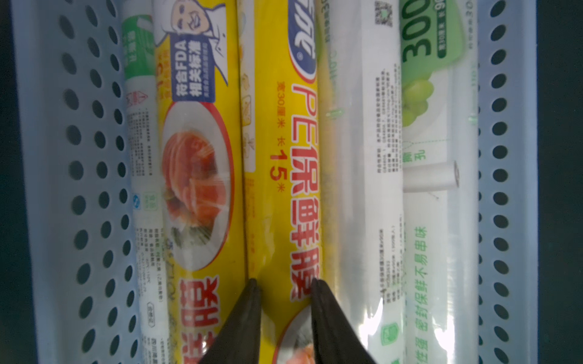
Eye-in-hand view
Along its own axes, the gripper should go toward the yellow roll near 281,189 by 3 mm left and 46 mm up.
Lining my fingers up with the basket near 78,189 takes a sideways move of 97 mm left.
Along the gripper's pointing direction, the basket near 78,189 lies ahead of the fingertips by 20 mm.
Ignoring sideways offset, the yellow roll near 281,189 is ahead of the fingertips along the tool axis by 10 mm.
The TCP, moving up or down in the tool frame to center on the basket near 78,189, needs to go 40 mm up.
